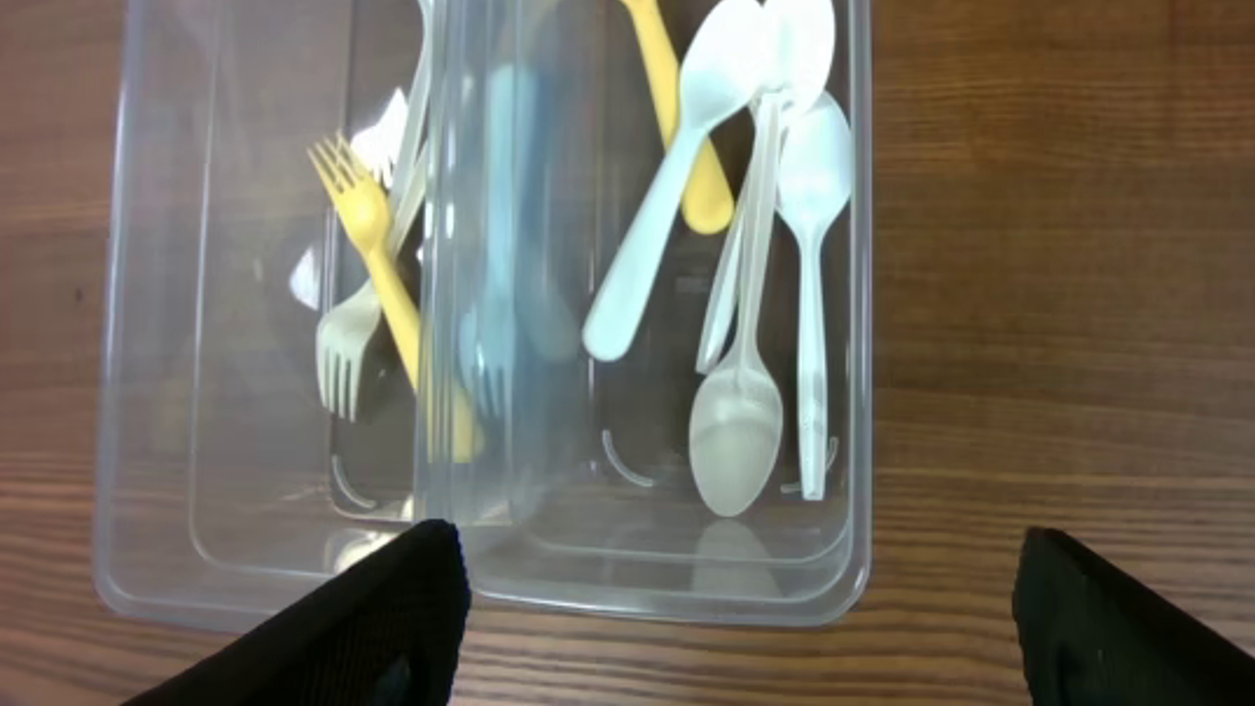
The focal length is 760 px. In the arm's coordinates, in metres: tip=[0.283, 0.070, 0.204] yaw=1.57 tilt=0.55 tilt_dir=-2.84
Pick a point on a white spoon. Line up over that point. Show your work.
White spoon: at (723, 75)
Spot straight below the gripper: (834, 420)
Error right in the image ≈ -0.043 m
Error up in the image ≈ 0.137 m
Image right, in the arm's axes = (cos(yaw), sin(yaw)) = (cos(1.57), sin(1.57)) = (0.001, 1.000)
Image up, in the arm's axes = (-sin(yaw), cos(yaw)) = (-1.000, 0.001)
Move = error right · image right + error up · image up = -0.043 · (0.001, 1.000) + 0.137 · (-1.000, 0.001) = (-0.137, -0.043) m
Goal = tip + move = (0.283, 0.070) + (-0.137, -0.043) = (0.146, 0.027) m
Distance to move = √((-0.137)² + (-0.043)²) = 0.144 m
Lined up before moving (within 0.02 m)? 0.144 ≥ 0.02, so no
